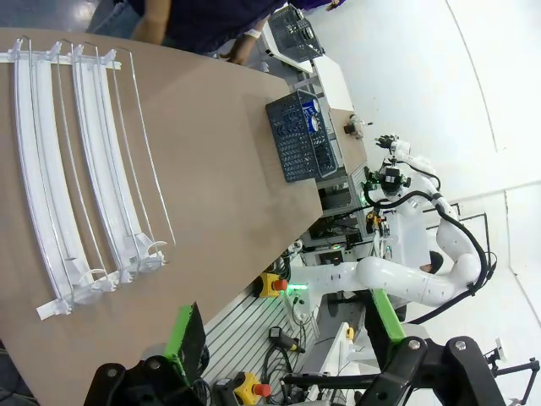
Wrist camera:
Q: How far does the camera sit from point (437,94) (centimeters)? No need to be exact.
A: 361 centimeters.
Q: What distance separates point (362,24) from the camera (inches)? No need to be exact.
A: 153 inches.
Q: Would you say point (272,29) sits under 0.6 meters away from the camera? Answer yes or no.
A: No.
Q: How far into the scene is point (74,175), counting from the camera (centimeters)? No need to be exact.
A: 38 centimeters.
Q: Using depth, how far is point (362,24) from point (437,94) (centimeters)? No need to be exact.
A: 156 centimeters.
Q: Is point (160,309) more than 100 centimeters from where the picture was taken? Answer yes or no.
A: No.
